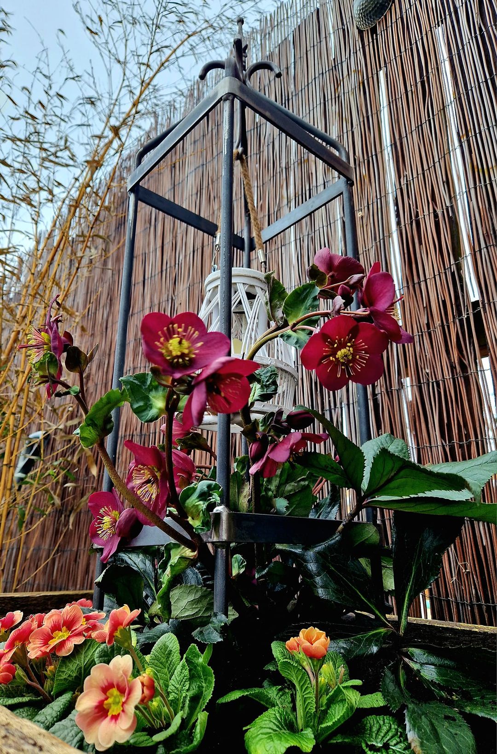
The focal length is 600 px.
What depth does the camera see the hellebore leaf near (x=418, y=555) at (centimeters)? 58.4 cm, roughly.
Tell me the width of the flower stem near (x=139, y=501) in the real world. Give it in centimeters. Close to 0.9 cm.
What's the grasp width for the hellebore leaf near (x=418, y=555) (centimeters)? About 5.0 cm across.
Measure longest side of the hanging rope near (x=251, y=213). Give it in centimeters. It comes to about 17.6 cm.
